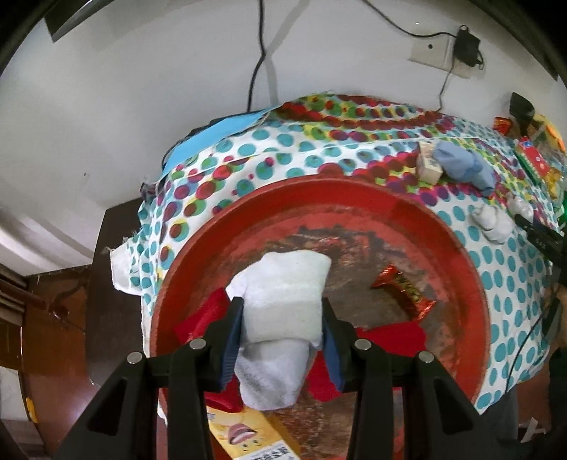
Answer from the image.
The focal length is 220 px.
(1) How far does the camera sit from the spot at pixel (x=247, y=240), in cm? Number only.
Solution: 22.7
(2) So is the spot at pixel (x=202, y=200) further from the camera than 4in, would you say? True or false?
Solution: True.
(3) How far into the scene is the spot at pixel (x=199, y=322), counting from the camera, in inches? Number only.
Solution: 6.3
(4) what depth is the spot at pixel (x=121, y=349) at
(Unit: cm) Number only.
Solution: 31.6
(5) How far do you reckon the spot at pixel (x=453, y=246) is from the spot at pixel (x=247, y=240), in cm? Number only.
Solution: 21.9
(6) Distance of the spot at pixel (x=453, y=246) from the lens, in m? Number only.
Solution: 0.169
